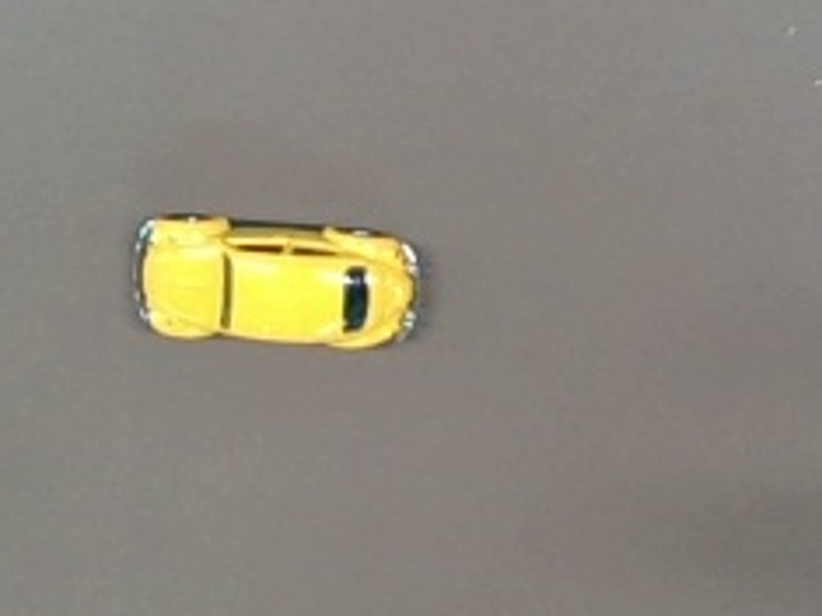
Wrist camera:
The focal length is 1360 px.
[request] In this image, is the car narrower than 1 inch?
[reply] No
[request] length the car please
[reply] 4.4 inches
